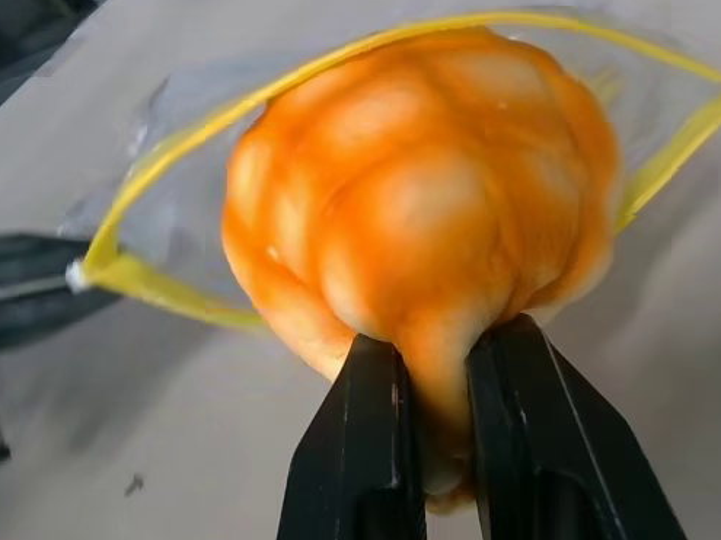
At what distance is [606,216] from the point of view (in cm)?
8.7

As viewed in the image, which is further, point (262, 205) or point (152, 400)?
point (152, 400)

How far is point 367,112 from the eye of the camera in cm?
8.2

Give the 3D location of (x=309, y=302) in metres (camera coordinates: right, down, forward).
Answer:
(-0.008, 0.005, 0.088)

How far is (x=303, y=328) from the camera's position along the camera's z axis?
9.1 centimetres

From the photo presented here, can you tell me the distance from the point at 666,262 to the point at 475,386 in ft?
0.31

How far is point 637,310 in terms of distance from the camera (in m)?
0.13

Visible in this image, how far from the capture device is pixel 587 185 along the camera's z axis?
0.09 m

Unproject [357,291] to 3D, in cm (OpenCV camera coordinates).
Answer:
(0.0, 0.3, 7.5)

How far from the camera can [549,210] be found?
0.08 m

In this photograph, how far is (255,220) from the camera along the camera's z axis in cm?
9.5

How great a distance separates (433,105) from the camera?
0.08m

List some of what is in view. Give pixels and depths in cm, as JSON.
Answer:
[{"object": "orange snack", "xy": [414, 214], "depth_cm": 7.1}]

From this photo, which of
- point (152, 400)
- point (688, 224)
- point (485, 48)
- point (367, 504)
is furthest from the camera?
point (152, 400)

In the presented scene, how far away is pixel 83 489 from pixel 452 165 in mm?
188

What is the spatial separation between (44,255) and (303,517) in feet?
0.52

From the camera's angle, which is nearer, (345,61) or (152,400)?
(345,61)

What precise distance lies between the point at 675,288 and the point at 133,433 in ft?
0.58
